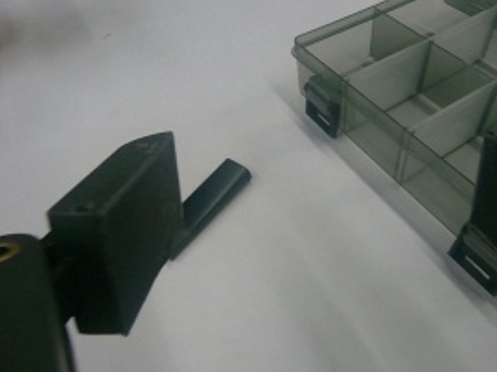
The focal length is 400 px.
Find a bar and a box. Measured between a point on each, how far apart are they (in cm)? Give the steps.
Bar: at (214, 192), depth ≈ 20.8 cm
Box: at (380, 140), depth ≈ 20.7 cm
Offset in the image plane ≈ 9.0 cm
Depth offset = 20.8 − 20.7 = 0.1 cm
Straight-line distance = √(offset in the image plane² + depth offset²) = √(9.0² + 0.1²) = 9.0 cm
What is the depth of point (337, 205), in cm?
21.0
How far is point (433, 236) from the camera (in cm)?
19.4
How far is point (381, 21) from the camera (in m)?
0.257
